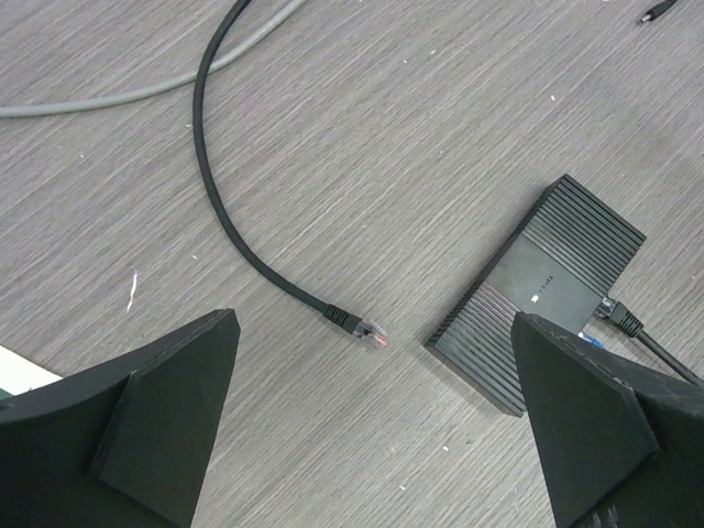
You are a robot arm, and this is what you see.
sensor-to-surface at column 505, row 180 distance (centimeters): 31.7
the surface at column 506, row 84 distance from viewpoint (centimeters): 32.9
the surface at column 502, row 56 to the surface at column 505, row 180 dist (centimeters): 9.4
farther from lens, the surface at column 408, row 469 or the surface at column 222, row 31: surface at column 222, row 31
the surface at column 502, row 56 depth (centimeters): 33.3
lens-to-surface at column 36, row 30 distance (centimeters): 32.9
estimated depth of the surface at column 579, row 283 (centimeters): 27.8
